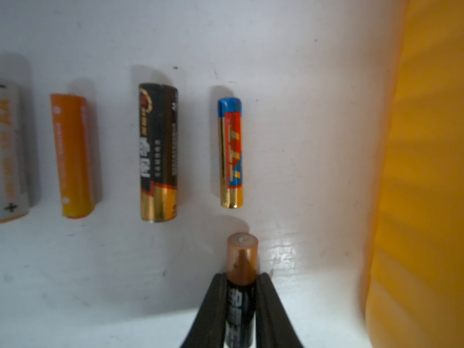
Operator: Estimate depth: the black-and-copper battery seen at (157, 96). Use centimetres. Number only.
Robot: 6.7
